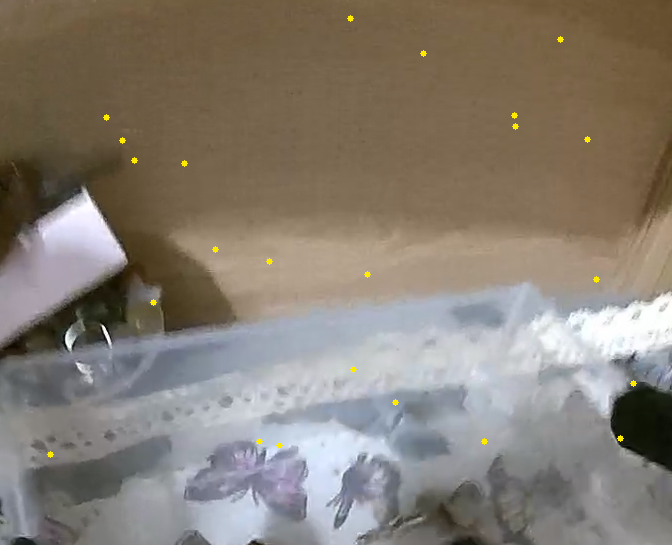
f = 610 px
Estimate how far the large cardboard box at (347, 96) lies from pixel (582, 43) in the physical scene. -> Somewhere around 7.0 inches.
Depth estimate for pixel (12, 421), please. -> About 6.8 inches.
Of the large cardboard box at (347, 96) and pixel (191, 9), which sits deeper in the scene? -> The large cardboard box at (347, 96), it's more distant.
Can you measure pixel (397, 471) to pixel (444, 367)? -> 3.4 inches or so.
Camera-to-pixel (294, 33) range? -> Approximately 11.7 inches.
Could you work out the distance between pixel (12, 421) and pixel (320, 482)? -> 5.8 inches
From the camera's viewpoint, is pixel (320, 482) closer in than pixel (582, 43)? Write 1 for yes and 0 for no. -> 1
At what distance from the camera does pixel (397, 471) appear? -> Roughly 11.2 inches from the viewpoint.
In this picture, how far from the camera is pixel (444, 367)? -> It's 13.8 inches away.
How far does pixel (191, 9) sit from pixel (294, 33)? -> Just about 2.2 inches.
